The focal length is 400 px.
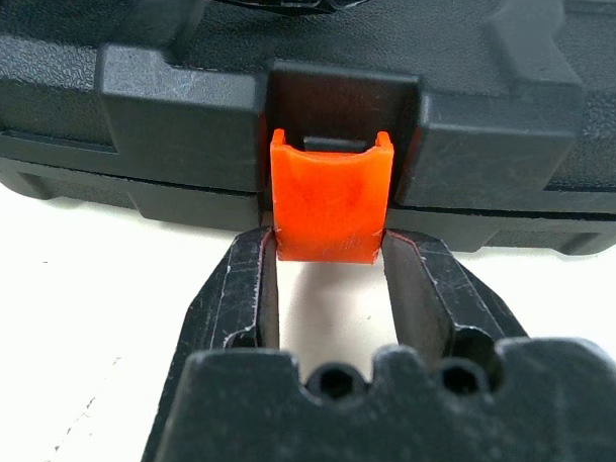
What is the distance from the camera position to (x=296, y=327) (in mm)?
122

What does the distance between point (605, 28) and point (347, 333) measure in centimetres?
11.6

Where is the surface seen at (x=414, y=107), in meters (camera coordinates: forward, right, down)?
(0.094, 0.025, -0.029)

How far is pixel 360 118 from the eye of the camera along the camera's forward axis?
0.101 meters

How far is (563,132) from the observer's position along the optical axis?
95 mm

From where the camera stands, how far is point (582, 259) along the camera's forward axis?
0.145 metres

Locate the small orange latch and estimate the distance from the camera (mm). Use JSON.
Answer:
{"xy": [329, 197], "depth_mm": 99}

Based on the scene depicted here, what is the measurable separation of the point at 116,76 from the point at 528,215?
0.378ft

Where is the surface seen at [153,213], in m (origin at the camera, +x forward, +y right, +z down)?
(0.129, -0.050, -0.006)

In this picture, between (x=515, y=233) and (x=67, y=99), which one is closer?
(x=67, y=99)

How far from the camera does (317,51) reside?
0.320 ft

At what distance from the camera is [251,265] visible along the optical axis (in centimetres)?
8.1

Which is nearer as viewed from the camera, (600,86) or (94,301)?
(600,86)

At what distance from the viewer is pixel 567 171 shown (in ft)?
0.345

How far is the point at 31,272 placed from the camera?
0.406ft

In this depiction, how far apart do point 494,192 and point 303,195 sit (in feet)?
0.168

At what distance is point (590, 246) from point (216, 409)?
14.0 centimetres

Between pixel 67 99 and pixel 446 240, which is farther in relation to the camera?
pixel 446 240
